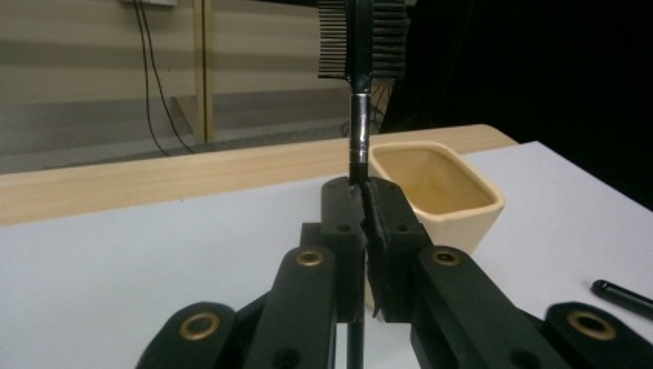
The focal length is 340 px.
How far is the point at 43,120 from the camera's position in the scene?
55.96 inches

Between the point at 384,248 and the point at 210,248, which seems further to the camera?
the point at 210,248

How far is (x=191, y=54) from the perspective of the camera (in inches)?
49.83

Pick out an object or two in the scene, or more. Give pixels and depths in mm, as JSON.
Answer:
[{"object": "stem", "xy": [358, 139], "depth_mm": 105}]

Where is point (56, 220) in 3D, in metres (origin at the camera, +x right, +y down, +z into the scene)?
(-0.218, 0.029, 0.267)

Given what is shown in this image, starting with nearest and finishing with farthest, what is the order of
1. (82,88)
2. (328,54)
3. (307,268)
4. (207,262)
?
(307,268) < (328,54) < (207,262) < (82,88)

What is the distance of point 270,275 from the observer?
0.881 feet

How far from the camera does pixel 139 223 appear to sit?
0.28 meters

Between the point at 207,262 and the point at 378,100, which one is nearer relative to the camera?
the point at 207,262

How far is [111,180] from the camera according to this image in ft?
1.12

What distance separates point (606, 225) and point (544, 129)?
2.654 feet

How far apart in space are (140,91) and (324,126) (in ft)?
3.12

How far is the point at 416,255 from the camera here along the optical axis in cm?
7.4

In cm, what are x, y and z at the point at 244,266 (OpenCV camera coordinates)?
(-6.7, 6.7, 27.0)

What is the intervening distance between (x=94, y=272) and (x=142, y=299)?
0.04m

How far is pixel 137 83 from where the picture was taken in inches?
48.08

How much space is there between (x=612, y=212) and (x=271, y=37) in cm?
130.7

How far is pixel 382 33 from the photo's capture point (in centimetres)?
10.9
